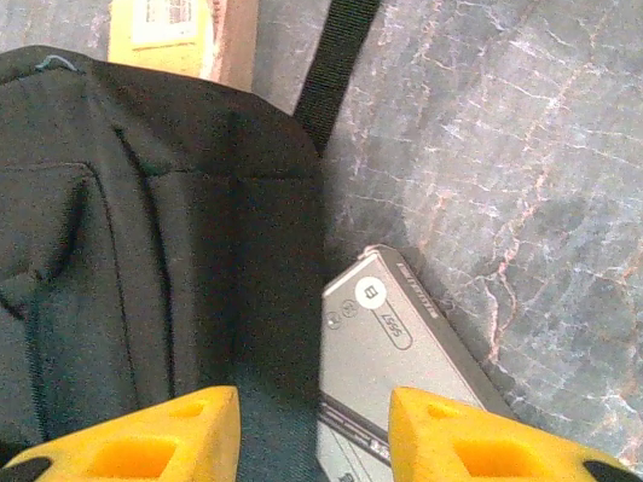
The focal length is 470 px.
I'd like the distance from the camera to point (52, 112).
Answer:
About 18 cm.
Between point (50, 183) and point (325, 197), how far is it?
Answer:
About 13 cm.
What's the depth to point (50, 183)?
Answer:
About 19 cm.
